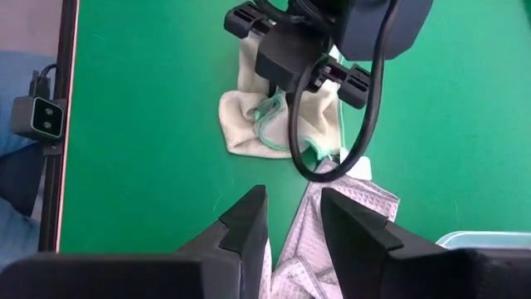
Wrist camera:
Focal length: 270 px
Q: Sharing only one half of the picture, right or left, which half would mostly leave out the small white tag located at [360, 173]?
A: Left
Q: Would a small rightward step of the gripper, as seen by the wrist camera, shrink its side-to-side gap to the small white tag located at [360, 173]?
A: Yes
